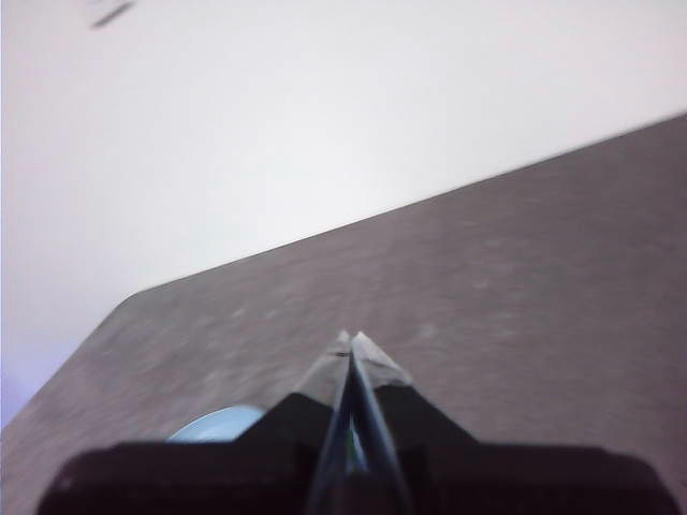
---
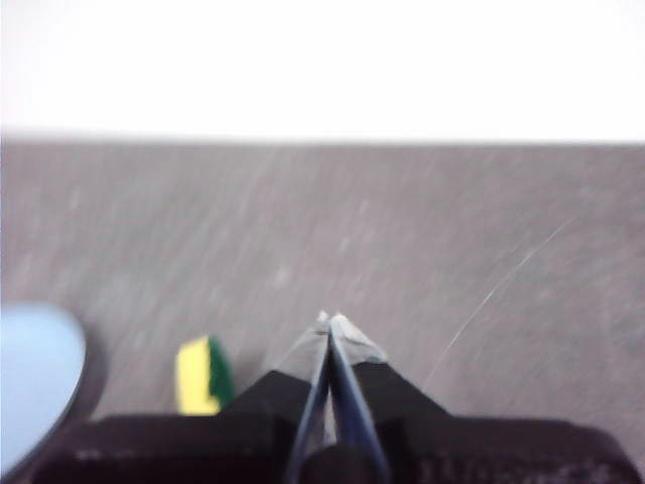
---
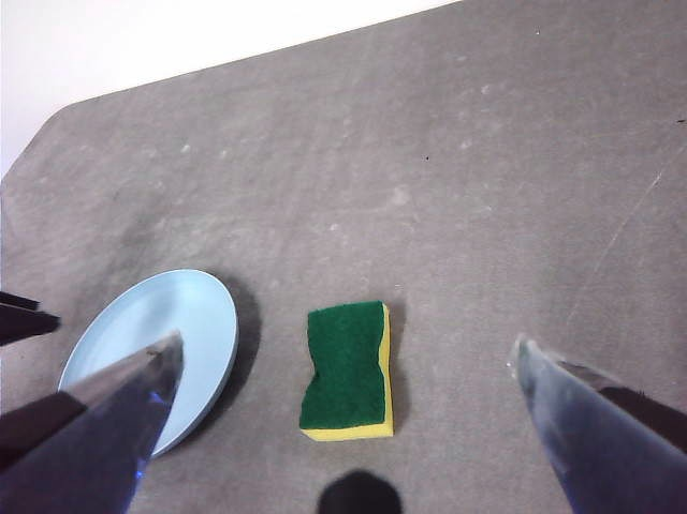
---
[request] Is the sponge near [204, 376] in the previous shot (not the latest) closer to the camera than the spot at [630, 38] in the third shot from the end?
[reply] Yes.
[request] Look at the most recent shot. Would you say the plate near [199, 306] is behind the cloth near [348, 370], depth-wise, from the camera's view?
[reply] Yes.
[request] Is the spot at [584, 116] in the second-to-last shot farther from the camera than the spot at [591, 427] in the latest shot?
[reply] Yes.
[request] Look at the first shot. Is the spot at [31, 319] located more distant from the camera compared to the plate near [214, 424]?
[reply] Yes.
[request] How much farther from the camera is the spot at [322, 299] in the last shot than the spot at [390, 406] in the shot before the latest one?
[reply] 37.5 cm.
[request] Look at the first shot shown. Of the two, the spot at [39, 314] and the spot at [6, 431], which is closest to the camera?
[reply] The spot at [6, 431].
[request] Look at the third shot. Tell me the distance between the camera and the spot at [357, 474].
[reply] Approx. 35.5 cm.
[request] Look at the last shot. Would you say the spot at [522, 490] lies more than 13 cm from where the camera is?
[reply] Yes.
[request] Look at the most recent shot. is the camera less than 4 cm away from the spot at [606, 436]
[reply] No.
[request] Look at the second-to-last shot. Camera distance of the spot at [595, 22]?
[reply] Approx. 61.0 cm.
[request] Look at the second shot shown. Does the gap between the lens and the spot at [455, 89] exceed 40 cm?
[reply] Yes.
